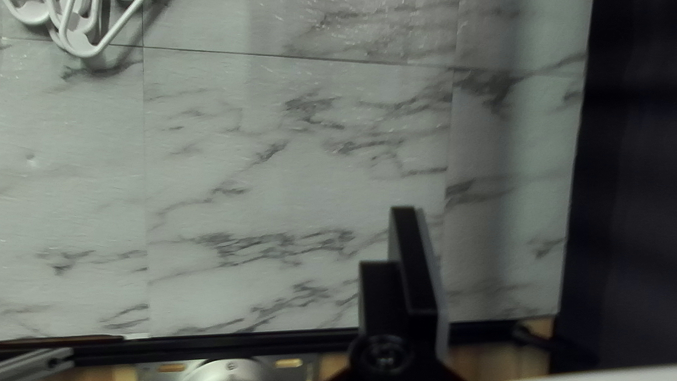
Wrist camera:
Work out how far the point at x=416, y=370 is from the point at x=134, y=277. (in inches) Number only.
21.9
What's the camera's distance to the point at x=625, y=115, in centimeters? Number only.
81.8
